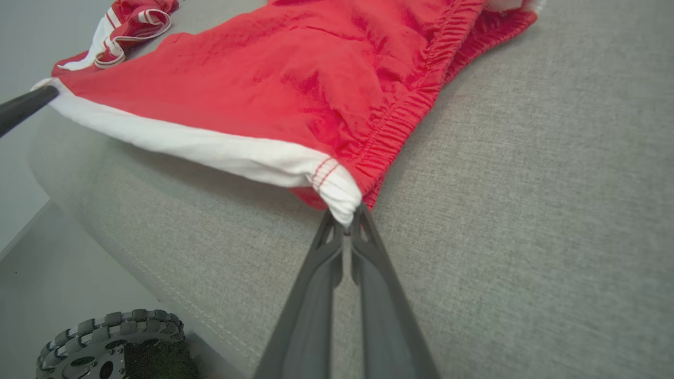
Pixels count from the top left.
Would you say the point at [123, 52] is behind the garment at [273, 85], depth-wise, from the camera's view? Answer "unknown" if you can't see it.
yes
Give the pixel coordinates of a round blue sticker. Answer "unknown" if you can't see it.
unknown
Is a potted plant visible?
no
